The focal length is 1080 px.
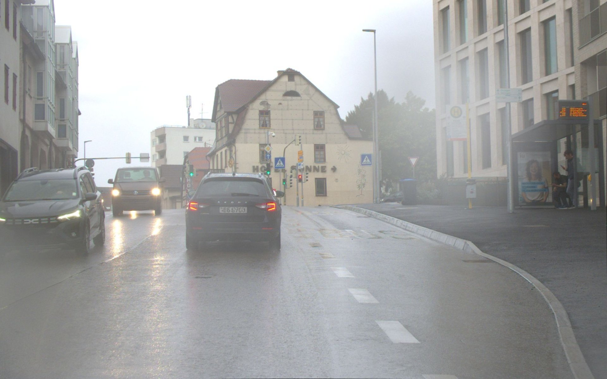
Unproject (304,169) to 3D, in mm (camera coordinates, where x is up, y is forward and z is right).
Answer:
(1189, 79186, 218)

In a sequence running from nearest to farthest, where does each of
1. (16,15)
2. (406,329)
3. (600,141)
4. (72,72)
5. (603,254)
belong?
(406,329), (603,254), (600,141), (16,15), (72,72)

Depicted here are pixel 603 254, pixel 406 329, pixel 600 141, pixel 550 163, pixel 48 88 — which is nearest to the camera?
pixel 406 329

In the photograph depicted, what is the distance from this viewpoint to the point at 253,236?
63.1 ft

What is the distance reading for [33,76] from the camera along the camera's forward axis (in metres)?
43.6

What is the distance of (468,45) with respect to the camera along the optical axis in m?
66.2

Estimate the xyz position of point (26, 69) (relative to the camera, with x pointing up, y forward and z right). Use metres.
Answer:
(4.51, 42.08, -10.69)

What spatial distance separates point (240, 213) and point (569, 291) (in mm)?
6819

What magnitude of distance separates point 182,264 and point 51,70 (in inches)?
1245

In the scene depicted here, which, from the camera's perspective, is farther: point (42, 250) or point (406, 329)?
point (42, 250)

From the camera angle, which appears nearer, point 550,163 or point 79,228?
point 79,228

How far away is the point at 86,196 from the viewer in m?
20.4

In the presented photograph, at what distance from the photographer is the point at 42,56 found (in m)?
46.7

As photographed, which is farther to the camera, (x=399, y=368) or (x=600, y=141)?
(x=600, y=141)

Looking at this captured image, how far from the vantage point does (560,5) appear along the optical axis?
54.9 meters

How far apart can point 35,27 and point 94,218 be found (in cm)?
2568

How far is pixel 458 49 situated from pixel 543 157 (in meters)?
31.9

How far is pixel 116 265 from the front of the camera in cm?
1740

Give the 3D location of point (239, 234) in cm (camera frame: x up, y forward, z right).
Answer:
(-87, 1923, -110)

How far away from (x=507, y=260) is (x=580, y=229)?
6158 millimetres

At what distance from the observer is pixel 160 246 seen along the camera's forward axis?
21192mm

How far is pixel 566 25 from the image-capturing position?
177ft

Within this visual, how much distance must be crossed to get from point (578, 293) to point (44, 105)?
120 feet
